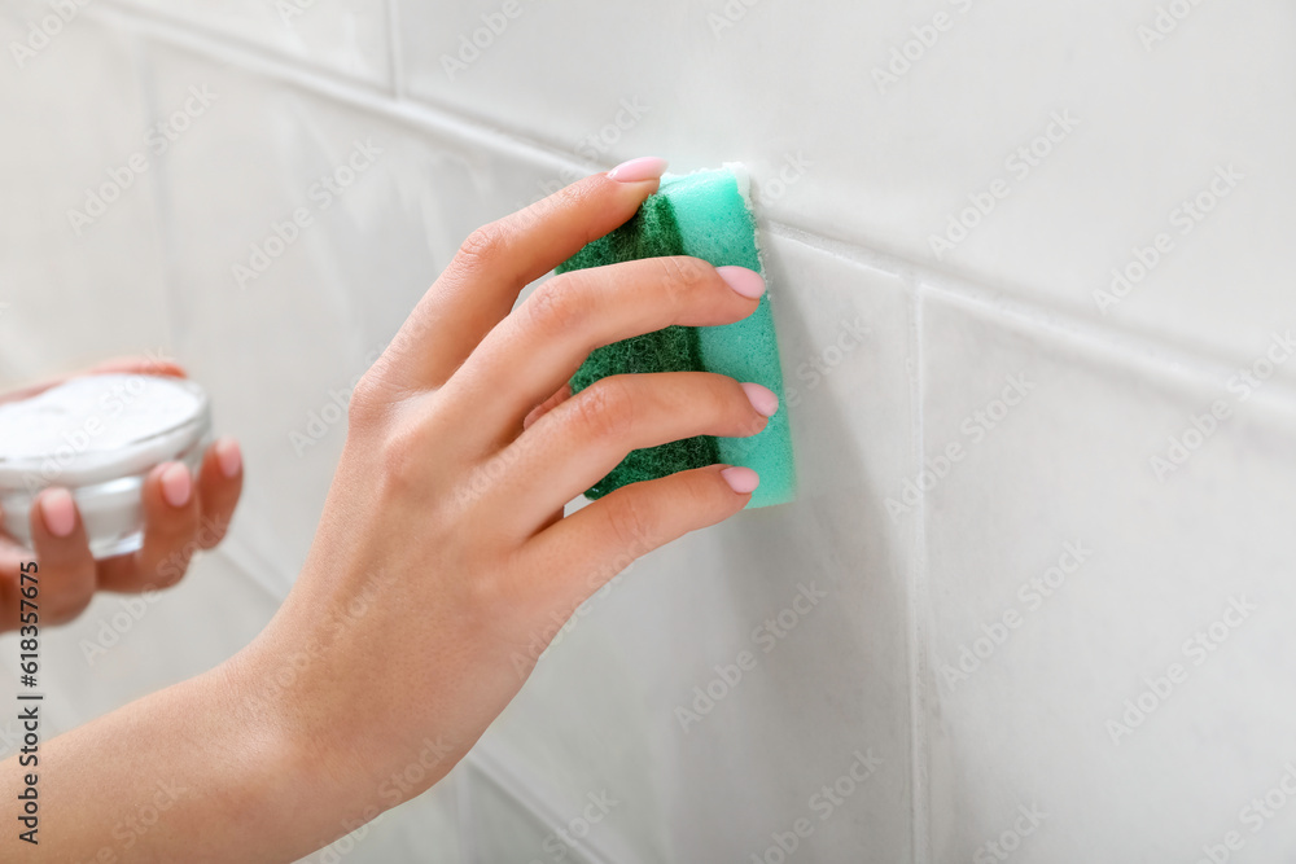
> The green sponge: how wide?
53 millimetres.
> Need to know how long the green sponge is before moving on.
87 millimetres.
